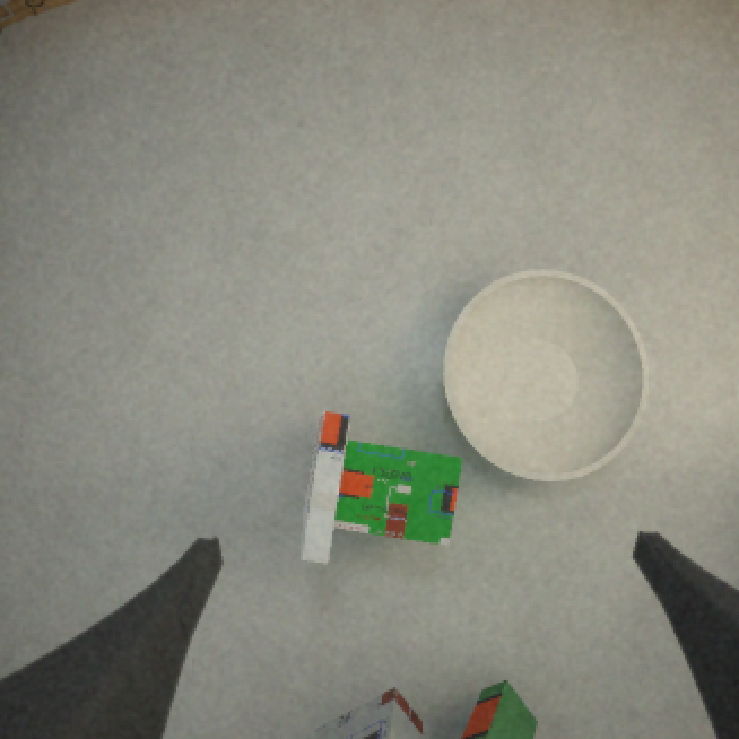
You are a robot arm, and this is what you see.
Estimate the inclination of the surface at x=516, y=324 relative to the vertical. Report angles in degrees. 55°
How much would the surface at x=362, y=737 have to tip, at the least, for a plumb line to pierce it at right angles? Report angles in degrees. 90°
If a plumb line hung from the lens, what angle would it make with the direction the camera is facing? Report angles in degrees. 11°
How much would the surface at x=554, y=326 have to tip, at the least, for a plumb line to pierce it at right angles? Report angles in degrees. 34°
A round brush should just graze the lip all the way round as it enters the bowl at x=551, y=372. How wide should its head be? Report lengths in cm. 12 cm
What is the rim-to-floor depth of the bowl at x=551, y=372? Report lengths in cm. 3 cm
